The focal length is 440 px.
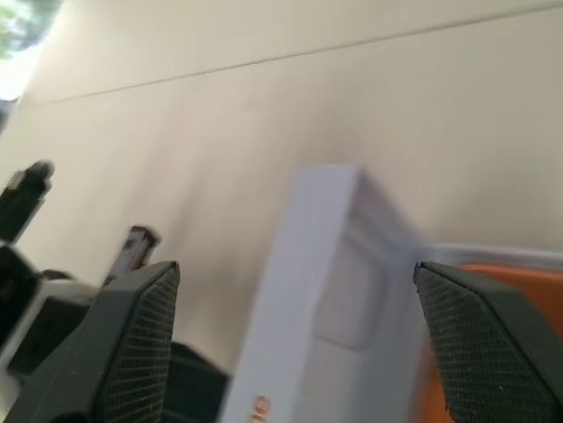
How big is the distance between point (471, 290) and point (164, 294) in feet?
0.196

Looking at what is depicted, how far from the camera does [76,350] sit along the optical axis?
63mm

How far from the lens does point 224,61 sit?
370mm

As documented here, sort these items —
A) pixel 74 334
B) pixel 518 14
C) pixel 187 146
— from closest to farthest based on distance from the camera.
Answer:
pixel 74 334
pixel 518 14
pixel 187 146

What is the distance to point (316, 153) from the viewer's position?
0.273m

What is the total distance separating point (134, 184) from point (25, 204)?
0.183 meters

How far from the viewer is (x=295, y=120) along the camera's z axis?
0.296 m

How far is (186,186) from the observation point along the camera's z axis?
33.8 centimetres

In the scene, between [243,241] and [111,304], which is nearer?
[111,304]

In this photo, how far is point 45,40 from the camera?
707 mm

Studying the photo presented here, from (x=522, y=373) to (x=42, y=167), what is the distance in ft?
0.679

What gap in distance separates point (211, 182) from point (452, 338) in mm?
256

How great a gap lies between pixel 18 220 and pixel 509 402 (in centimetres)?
20.4

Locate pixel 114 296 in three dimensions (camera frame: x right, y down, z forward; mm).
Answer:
(-29, 15, 76)

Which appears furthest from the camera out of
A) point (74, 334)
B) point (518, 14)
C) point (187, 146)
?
point (187, 146)

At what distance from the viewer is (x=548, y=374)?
6.2cm

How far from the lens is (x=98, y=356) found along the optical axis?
0.062m

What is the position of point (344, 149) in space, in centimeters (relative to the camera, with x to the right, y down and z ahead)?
(3.6, -3.5, 26.0)

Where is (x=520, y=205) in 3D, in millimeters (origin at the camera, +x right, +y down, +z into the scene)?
(102, -2, 193)

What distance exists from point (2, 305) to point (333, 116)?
20.2 centimetres

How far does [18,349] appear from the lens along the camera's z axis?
168 millimetres

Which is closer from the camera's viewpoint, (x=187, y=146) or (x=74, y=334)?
(x=74, y=334)

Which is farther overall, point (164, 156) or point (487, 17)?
point (164, 156)
